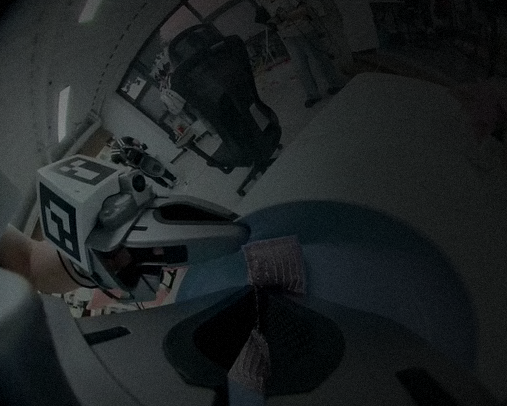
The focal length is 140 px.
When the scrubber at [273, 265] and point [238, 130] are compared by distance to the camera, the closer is the scrubber at [273, 265].
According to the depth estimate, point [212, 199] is 167.3 centimetres from the camera.
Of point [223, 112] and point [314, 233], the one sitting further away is point [223, 112].
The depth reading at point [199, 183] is 209.6 centimetres.
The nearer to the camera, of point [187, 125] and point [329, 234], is point [329, 234].
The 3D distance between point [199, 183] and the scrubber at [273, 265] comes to 219.1 centimetres.
